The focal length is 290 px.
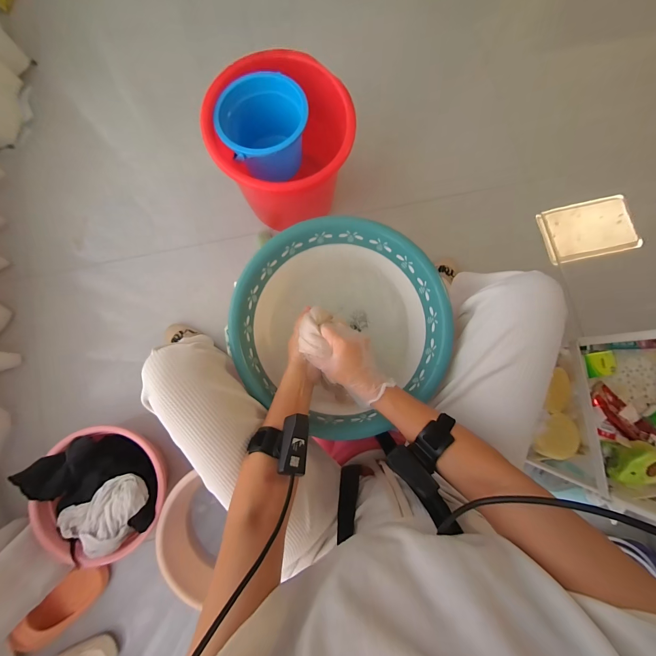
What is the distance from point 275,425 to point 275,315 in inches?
10.05

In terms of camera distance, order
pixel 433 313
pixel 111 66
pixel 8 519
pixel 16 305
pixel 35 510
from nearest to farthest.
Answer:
pixel 433 313 → pixel 35 510 → pixel 8 519 → pixel 16 305 → pixel 111 66

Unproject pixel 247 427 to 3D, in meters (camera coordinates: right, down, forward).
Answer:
(-0.115, 0.142, 0.418)

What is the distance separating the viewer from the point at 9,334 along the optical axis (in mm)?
838

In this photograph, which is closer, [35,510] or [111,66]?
[35,510]

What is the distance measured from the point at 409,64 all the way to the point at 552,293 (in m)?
1.601

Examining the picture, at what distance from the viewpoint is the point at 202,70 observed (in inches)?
57.42

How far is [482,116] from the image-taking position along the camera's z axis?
1367 millimetres

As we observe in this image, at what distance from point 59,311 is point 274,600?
1068 millimetres

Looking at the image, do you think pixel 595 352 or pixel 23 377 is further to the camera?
pixel 23 377

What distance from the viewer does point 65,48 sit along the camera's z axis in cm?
120.4

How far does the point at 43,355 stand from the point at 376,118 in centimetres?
178.7

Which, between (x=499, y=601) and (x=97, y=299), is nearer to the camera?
(x=499, y=601)

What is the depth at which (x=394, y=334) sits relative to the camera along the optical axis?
612 mm

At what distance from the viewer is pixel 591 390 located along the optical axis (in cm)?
58.2

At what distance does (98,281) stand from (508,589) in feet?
4.008

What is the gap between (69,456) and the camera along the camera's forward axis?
690 mm

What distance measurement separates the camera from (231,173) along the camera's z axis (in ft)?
2.085

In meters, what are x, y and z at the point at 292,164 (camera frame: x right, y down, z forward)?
(-0.087, -0.397, 0.713)

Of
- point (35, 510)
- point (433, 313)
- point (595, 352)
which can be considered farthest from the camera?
point (35, 510)

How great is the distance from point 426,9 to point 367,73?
32.8cm

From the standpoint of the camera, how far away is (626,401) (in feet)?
1.999

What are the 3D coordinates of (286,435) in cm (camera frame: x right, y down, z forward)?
(-5.2, 13.5, 37.2)
